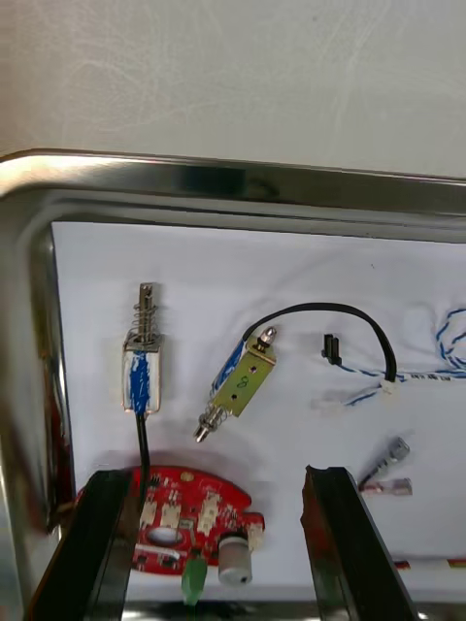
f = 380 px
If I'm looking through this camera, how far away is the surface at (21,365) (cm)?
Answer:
Approx. 14.8 cm.
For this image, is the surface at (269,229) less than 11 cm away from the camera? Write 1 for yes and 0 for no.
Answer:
0
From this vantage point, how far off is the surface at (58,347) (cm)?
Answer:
Approx. 15.8 cm.
